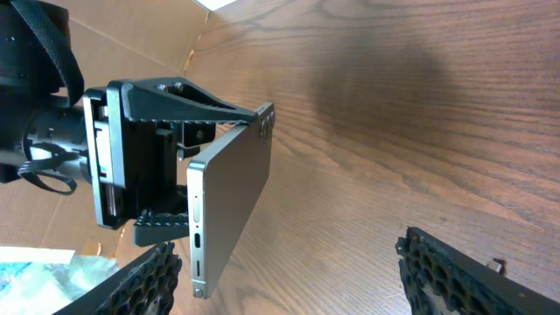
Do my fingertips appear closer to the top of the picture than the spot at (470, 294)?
Yes.
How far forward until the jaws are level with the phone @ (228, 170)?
Roughly 2.6 inches.
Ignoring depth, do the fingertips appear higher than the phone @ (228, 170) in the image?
No.
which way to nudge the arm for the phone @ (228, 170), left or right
Left.
